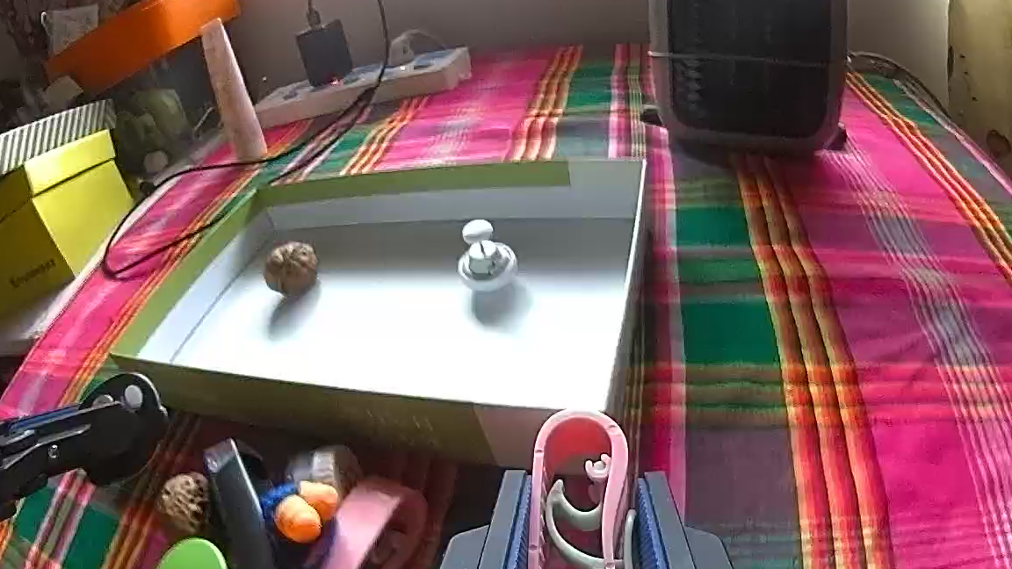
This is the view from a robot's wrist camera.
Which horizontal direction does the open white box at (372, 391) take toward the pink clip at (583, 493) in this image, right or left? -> right
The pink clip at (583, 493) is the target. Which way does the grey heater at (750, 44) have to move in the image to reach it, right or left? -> left
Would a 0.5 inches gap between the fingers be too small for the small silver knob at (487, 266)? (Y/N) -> Y
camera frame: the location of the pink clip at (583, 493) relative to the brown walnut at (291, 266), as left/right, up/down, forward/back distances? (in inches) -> 5.7 to the right; 3.0 down; 4.6 back
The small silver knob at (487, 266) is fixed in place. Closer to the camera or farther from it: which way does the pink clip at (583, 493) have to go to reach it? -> farther
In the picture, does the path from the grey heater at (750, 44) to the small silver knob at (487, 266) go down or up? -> down
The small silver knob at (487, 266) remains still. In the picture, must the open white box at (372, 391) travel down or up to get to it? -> up
